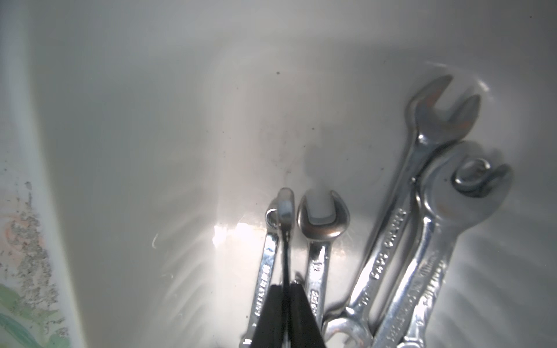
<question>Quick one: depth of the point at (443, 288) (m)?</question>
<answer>0.112 m</answer>
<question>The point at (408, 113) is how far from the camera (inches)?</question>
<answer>3.5 in</answer>
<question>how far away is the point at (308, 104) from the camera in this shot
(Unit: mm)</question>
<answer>92 mm</answer>
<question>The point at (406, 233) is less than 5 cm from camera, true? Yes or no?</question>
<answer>No</answer>
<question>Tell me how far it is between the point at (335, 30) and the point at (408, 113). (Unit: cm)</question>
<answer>4.7 cm</answer>
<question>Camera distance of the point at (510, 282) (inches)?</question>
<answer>4.1 in</answer>
